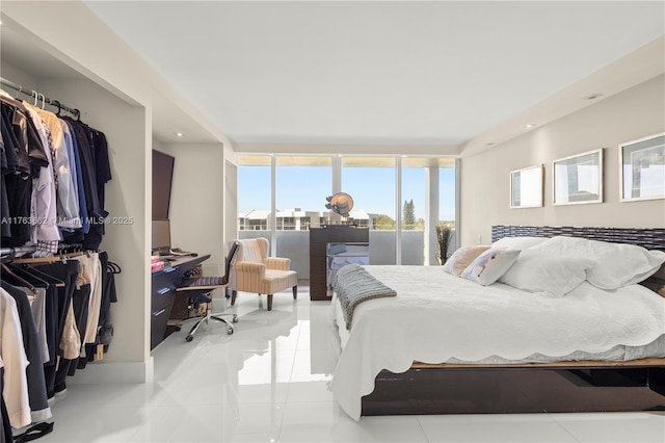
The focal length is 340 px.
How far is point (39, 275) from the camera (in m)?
2.08
